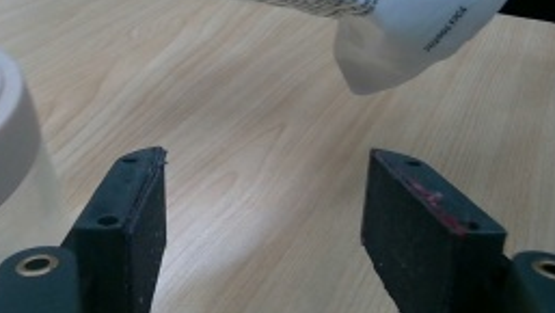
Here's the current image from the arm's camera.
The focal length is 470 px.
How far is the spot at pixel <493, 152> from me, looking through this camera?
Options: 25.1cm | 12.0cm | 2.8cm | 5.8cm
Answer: 25.1cm
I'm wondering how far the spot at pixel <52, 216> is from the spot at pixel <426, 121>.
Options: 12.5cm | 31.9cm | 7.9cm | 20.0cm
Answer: 20.0cm
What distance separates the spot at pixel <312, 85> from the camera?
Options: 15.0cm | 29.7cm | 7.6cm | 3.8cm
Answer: 29.7cm
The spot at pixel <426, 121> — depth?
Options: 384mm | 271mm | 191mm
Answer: 271mm
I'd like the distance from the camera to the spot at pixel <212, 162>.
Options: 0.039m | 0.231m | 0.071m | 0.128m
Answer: 0.231m
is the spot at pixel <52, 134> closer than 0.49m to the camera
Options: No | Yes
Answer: Yes
